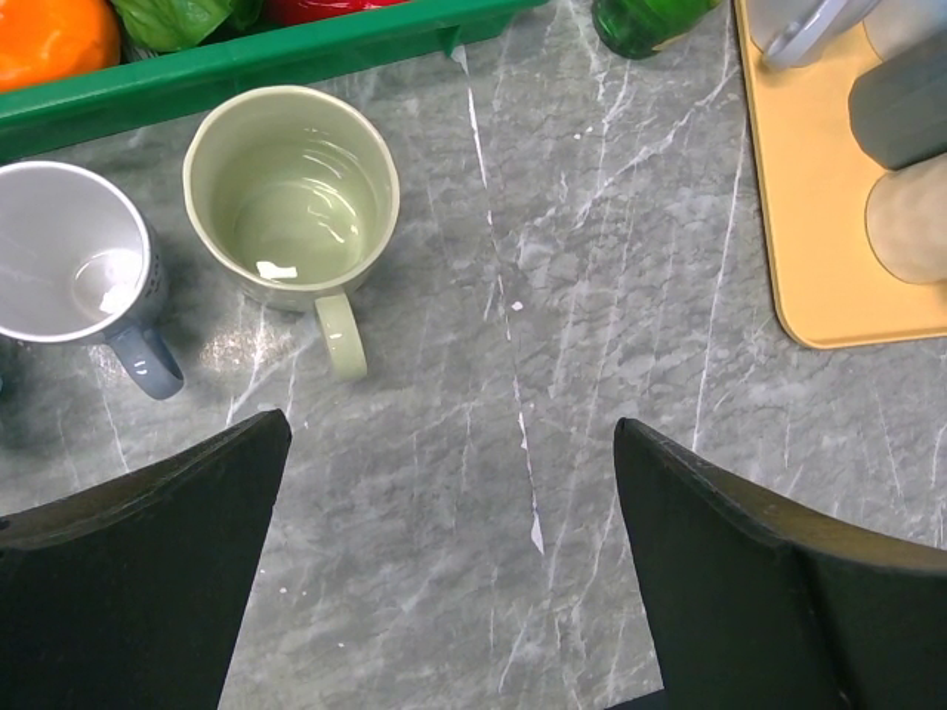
Question: how far in front of the tool tip is the green vegetable basket located at (268, 51), along the approach
Give it in millimetres. No need to be exact. Leave out the unit.
Answer: 195

Question: Operator question: is the green vegetable basket located at (268, 51) on the right of the gripper? Write 1 for yes and 0 for no.
Answer: 0

